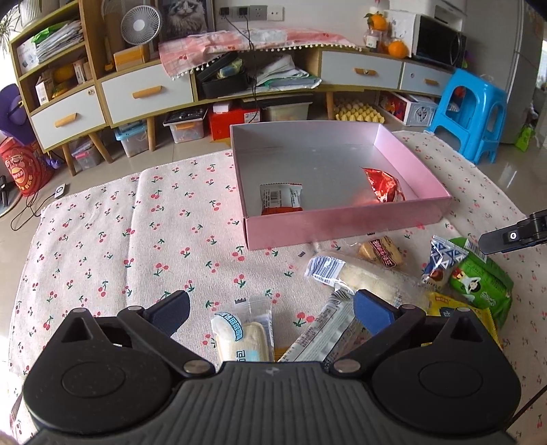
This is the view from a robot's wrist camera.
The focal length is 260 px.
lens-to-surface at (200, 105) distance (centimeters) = 97
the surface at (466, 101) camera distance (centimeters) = 107
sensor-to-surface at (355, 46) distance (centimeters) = 86
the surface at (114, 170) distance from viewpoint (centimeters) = 95
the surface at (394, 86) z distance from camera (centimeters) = 106
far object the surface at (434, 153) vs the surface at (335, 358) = surface at (434, 153)
